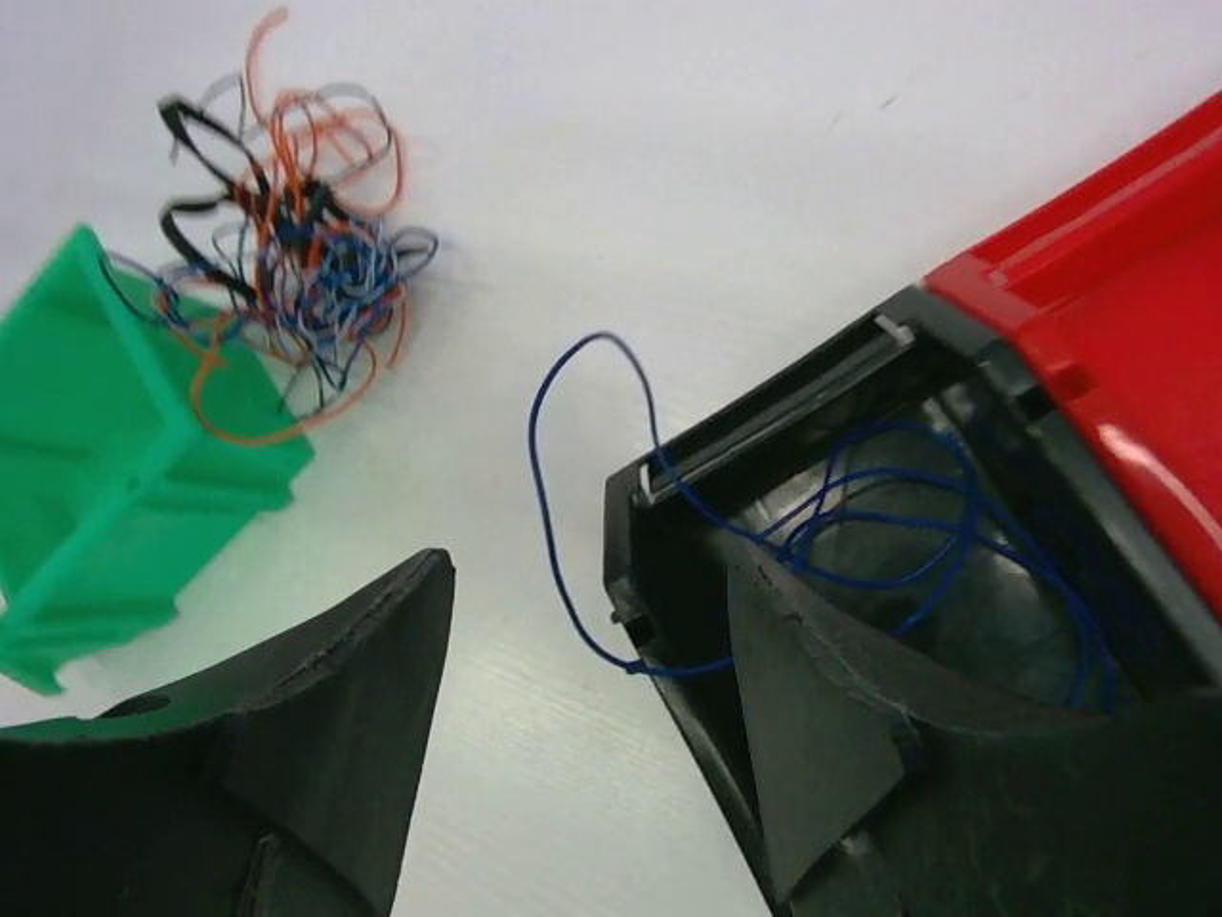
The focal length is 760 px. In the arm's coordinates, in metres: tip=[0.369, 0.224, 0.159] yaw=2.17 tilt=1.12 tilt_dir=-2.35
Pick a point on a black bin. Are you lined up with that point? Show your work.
Black bin: at (802, 480)
Going straight down, the gripper lands at: (736, 589)
Offset right in the image ~ 0.026 m
Offset up in the image ~ 0.037 m
Image right, in the arm's axes = (cos(yaw), sin(yaw)) = (cos(2.17), sin(2.17)) = (-0.564, 0.826)
Image up, in the arm's axes = (-sin(yaw), cos(yaw)) = (-0.826, -0.564)
Move = offset right * image right + offset up * image up = 0.026 * (-0.564, 0.826) + 0.037 * (-0.826, -0.564) = (-0.045, 0.001) m
Target = tip + move = (0.369, 0.224) + (-0.045, 0.001) = (0.324, 0.225) m
Length of the move = sqrt((-0.045)**2 + 0.001**2) = 0.045 m
Lined up (within 0.02 m)? 0.045 >= 0.02, so no
